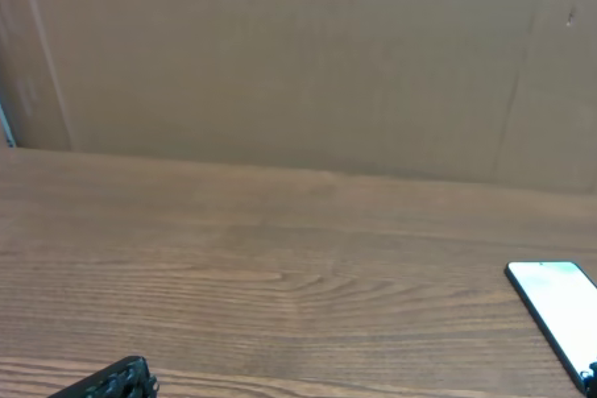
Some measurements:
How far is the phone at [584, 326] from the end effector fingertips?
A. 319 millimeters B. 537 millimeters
A. 319 millimeters
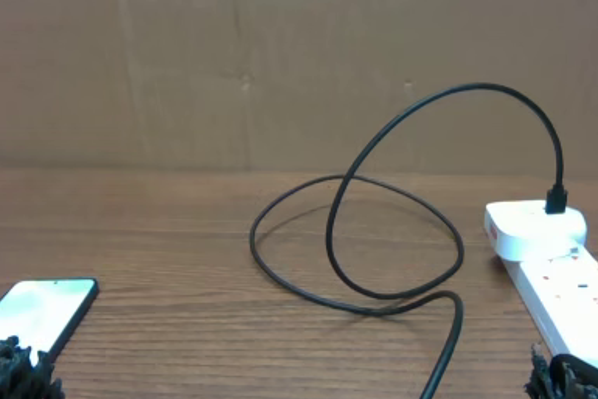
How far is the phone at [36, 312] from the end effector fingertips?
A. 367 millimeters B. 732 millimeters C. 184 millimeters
A. 367 millimeters
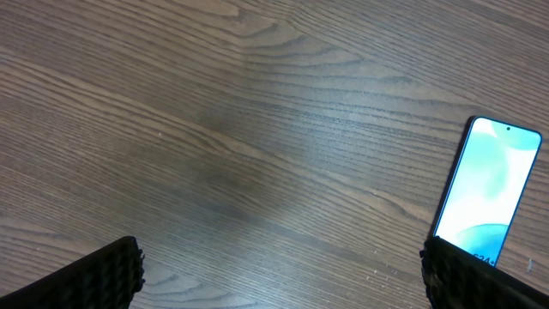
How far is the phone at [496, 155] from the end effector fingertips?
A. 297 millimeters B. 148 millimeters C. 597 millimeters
A. 297 millimeters
